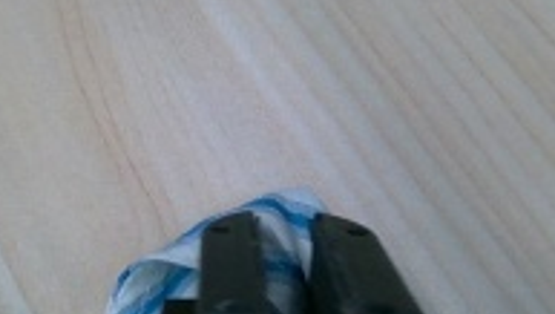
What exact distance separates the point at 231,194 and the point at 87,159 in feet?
0.10

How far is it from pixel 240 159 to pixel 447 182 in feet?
0.14

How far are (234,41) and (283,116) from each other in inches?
0.80

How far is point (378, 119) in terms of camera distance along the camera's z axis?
134 mm

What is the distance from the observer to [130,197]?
0.396ft

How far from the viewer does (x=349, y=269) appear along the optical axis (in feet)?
0.26

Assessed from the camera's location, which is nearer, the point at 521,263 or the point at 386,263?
the point at 386,263

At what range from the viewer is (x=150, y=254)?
108 millimetres

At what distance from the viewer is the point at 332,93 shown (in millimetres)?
135

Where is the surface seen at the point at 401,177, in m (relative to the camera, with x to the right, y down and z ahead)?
(0.025, 0.004, 0.129)

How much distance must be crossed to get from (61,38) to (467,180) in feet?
0.29

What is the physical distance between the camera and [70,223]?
11.7 cm

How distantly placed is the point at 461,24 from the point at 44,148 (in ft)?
0.31

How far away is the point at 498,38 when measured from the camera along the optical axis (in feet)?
0.48

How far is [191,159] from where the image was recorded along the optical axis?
12.5 centimetres

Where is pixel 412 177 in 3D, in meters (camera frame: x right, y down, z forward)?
(0.027, 0.004, 0.129)

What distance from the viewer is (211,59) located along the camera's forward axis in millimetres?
135

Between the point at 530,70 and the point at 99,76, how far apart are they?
0.303 ft

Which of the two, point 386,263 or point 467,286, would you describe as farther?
point 467,286

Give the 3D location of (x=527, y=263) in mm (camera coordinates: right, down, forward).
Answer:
(48, 21, 125)

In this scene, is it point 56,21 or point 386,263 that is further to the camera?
point 56,21
